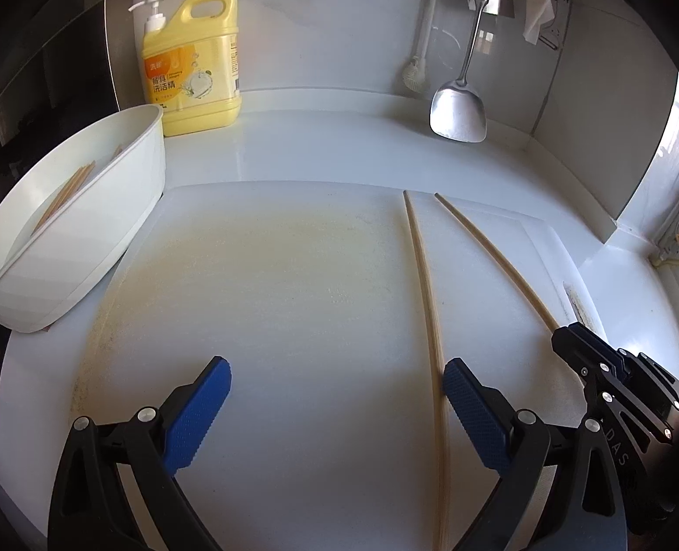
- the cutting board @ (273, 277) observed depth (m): 0.148
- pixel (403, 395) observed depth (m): 0.112
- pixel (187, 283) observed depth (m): 0.141
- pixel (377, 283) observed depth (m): 0.151
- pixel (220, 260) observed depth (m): 0.153
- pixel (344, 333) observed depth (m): 0.130
